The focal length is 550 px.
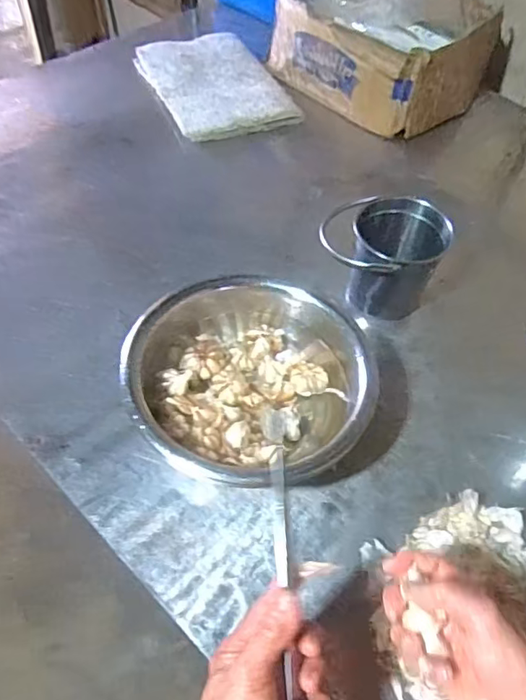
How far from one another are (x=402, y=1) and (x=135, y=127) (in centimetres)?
55.7

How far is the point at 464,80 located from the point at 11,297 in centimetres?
92.5

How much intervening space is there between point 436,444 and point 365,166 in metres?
0.66

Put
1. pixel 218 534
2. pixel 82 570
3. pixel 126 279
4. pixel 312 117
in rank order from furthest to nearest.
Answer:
pixel 82 570 > pixel 312 117 > pixel 126 279 > pixel 218 534

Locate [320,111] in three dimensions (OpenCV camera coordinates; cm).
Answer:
(11.4, -47.6, 113.7)

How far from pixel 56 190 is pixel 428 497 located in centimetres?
79.3

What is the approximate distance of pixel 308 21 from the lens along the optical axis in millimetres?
1057

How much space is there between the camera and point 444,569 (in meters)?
0.45

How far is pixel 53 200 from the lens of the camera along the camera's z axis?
3.162ft

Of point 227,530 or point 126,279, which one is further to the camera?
point 126,279

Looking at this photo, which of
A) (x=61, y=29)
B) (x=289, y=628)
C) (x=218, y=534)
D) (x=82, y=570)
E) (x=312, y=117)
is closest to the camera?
(x=289, y=628)

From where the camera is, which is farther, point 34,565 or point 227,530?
point 34,565

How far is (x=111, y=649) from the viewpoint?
1.22 m

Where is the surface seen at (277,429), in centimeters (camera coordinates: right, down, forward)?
(1.6, 9.5, 64.2)

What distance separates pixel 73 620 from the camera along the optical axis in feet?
4.01

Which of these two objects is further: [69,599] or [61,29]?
[61,29]

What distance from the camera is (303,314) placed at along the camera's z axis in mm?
735

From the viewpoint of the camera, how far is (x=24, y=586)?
1234 mm

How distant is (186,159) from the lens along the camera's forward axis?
1.07 m

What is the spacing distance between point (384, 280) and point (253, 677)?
572 millimetres

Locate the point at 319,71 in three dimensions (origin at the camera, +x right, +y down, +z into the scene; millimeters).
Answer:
(111, -548, 1127)

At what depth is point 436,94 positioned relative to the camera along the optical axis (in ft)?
3.51

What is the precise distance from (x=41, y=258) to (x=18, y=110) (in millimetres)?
453
